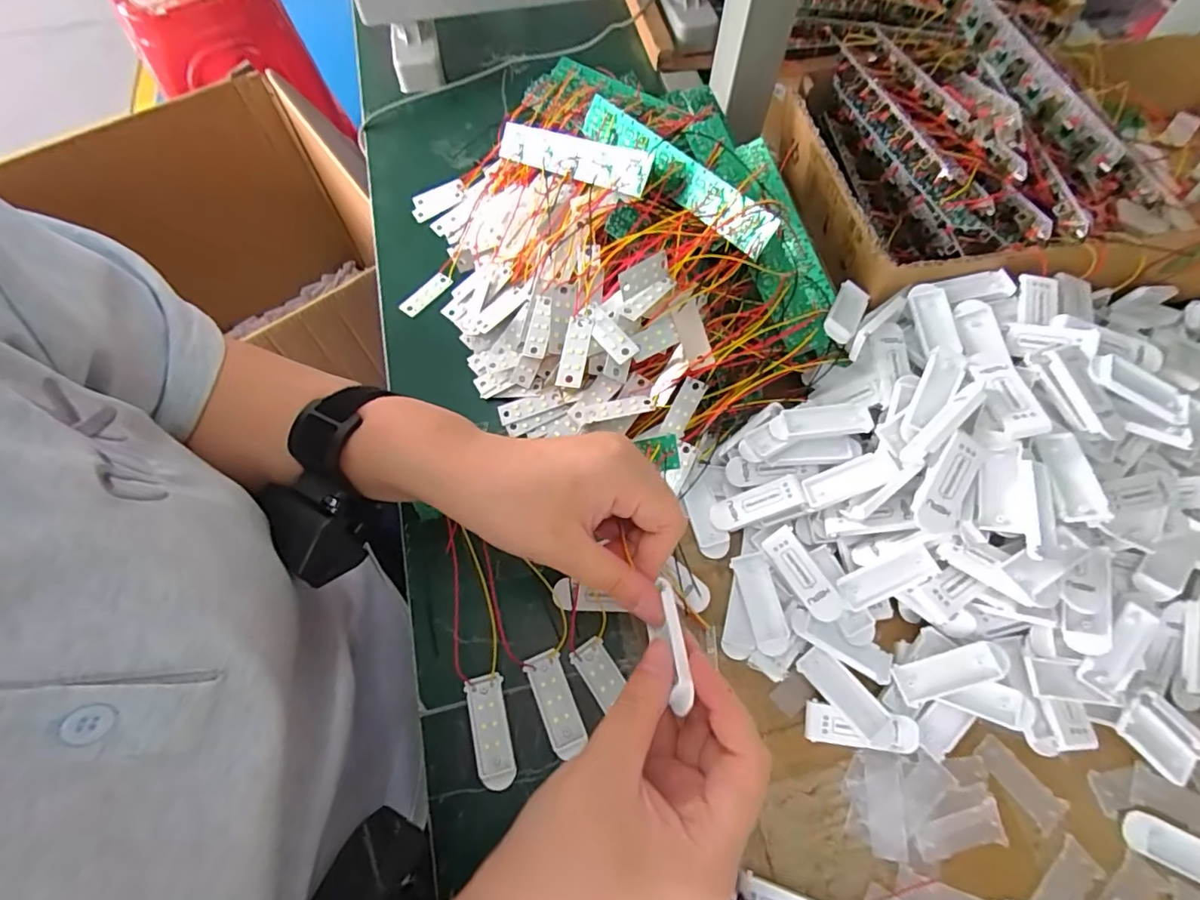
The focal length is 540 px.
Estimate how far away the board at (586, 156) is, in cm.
40.4
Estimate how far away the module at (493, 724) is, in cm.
30.8
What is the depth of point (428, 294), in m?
0.437
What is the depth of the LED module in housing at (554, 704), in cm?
31.4
